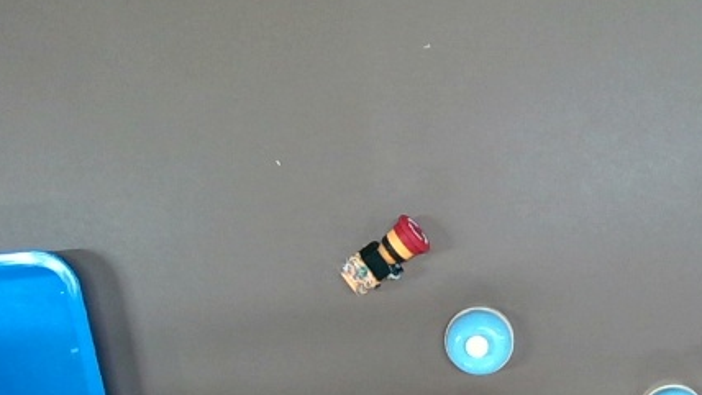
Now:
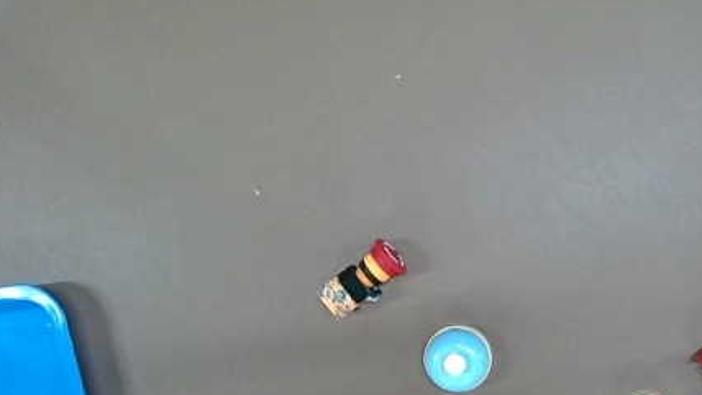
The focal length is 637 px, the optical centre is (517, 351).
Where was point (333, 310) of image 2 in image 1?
[354, 287]
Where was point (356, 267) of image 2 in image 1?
[379, 244]
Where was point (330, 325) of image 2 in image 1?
[350, 301]
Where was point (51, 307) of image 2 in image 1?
[65, 274]
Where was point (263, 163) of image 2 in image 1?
[285, 132]
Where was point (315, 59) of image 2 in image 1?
[343, 26]
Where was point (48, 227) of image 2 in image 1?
[63, 191]
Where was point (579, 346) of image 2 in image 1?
[604, 332]
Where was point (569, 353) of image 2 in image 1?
[594, 338]
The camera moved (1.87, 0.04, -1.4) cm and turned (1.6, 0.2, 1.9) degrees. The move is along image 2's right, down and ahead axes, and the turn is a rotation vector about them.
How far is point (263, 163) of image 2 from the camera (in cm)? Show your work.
Match in image 1: (285, 132)
Lens distortion: small
Corrected for the turn = (285, 132) rotated by (-1.6, -0.2, -1.9) degrees = (278, 159)
Shift in x = 278 - 263 = 15 px
Pixels from centre = 278 - 517 = -239 px
Depth = (focal length * move right - pixels from centre * move ahead) / shift = (637 * 1.87 - (-239) * (-1.4)) / 15 = (1191.19 - 334.6) / 15 = 856.59 / 15 = 57.1 cm
